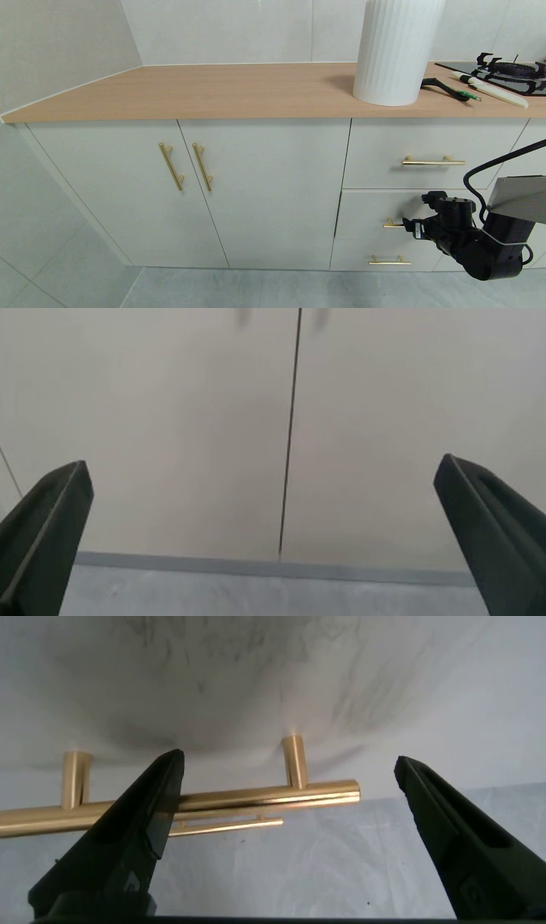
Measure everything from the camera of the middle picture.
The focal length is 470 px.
Between point (503, 452) and point (239, 520), the lens is nearest to point (503, 452).
As the crow flies, point (455, 386) to the double cabinet doors at (291, 389) is 18.0 cm.
Of point (322, 502) and the double cabinet doors at (291, 389), the one with the larger depth is point (322, 502).
